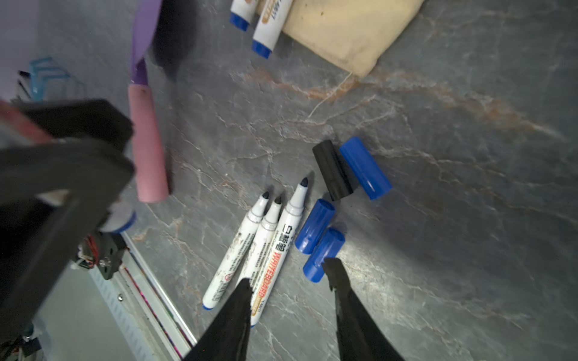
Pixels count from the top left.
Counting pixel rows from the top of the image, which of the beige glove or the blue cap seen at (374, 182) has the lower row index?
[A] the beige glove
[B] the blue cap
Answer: A
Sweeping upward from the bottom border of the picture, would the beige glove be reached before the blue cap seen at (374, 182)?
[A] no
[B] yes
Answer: A
